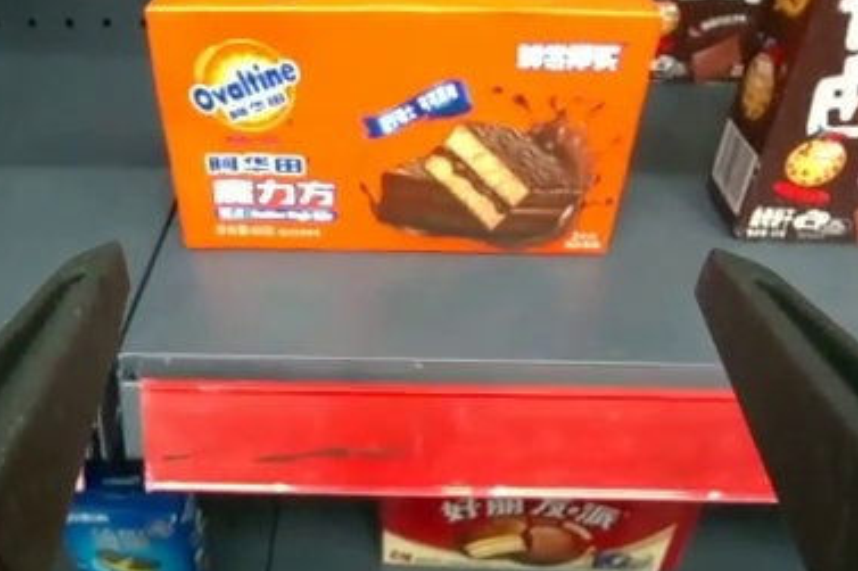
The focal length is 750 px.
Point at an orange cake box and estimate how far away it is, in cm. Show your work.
Pixel: (401, 112)
Opposite edges: (159, 111), (639, 116)
Size in the image = √((639 - 159)² + (116 - 111)²) = 480 px
Real size ≈ 16.7 cm
Distance from the camera = focal length × real size / size in the image = 750 × 16.7 / 480 = 26.1 cm
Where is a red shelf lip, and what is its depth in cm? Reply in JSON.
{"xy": [240, 437], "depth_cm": 25.1}
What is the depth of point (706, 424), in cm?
24.9
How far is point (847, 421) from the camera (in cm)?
8.5
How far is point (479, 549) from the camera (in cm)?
62.3
